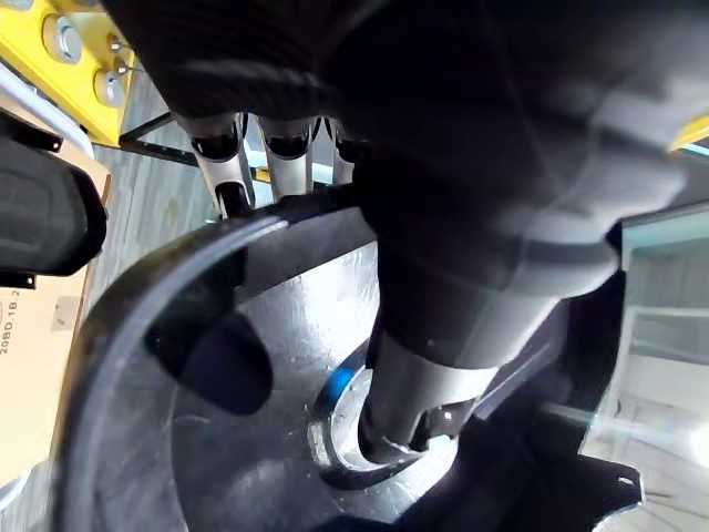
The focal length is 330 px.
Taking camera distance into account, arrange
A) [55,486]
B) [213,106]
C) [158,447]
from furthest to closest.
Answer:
1. [158,447]
2. [213,106]
3. [55,486]

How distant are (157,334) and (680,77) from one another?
13.3 centimetres

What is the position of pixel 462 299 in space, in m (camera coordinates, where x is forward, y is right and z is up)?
(0.068, 0.020, -0.004)

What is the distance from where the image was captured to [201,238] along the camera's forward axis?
0.080 metres

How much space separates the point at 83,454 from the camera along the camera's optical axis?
0.067 meters

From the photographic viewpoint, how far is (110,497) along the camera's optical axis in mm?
100

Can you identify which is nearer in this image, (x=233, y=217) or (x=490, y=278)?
(x=490, y=278)

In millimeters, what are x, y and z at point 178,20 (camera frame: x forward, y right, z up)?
(66, -36, 51)

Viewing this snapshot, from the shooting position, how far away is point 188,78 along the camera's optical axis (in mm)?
82

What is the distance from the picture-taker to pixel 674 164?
0.061m

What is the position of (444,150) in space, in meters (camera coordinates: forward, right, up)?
(0.057, 0.014, 0.022)

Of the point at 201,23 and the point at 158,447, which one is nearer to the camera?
the point at 201,23

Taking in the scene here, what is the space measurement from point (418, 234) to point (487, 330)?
0.026 meters

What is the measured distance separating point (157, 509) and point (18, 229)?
349mm

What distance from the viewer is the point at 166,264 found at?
7.7cm

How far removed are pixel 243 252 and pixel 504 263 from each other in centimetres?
8.3

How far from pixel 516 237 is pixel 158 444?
0.448ft

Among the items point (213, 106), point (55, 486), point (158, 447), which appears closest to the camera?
point (55, 486)

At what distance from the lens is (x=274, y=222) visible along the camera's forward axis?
3.34 inches

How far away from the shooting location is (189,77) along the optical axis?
0.082 meters

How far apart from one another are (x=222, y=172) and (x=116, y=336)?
0.083m

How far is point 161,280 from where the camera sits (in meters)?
0.073

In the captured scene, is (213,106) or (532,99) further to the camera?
(213,106)
